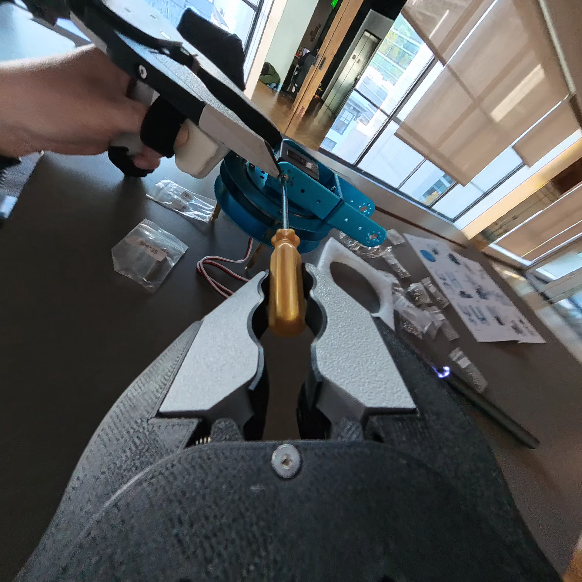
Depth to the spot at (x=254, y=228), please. Looks like 0.205 meters.
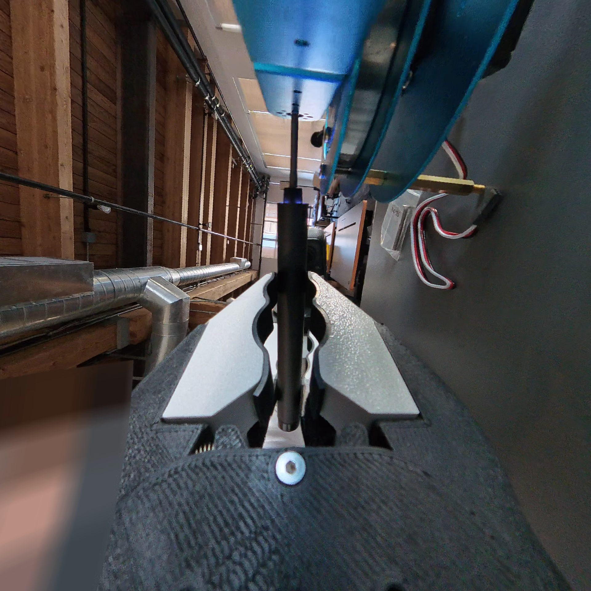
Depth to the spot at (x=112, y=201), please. Looks like 2.910 meters.
